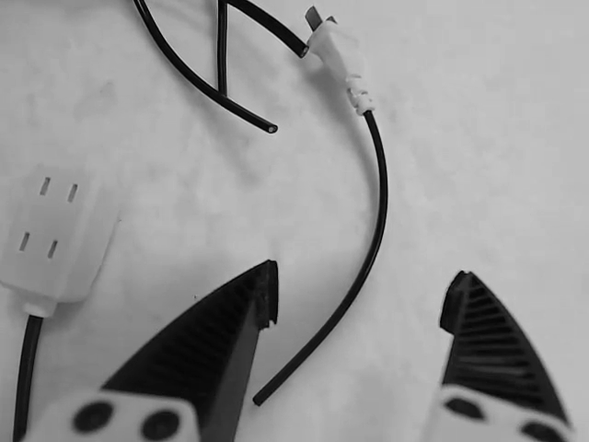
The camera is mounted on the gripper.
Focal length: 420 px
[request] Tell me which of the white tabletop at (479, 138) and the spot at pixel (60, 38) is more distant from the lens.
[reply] spot at pixel (60, 38)
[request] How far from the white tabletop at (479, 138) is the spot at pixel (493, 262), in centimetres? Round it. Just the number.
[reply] 5
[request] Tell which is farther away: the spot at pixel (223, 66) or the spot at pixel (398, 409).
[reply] spot at pixel (223, 66)
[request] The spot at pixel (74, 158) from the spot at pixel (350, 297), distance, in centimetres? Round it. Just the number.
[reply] 13
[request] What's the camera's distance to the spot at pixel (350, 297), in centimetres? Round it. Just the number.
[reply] 16
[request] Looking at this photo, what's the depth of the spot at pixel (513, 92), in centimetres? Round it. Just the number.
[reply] 18
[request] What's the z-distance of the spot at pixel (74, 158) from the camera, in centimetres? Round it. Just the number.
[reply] 19
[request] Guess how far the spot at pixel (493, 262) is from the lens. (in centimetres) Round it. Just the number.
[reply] 16
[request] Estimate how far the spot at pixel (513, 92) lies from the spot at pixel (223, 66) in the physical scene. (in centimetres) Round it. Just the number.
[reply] 13
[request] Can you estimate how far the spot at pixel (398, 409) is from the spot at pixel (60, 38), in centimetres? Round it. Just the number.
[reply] 22
